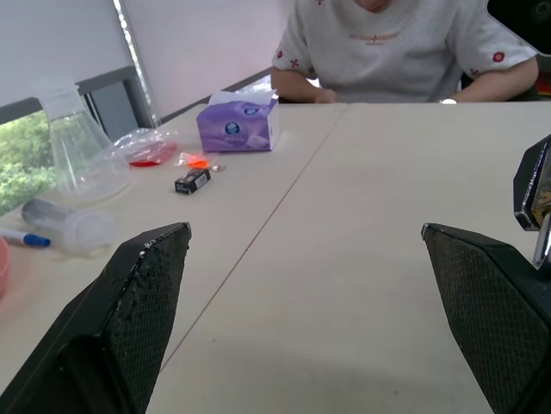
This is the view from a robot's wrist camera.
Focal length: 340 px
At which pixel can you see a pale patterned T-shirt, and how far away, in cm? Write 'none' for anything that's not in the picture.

(x=405, y=47), 81.3 centimeters

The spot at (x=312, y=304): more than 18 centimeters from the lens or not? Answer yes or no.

Yes

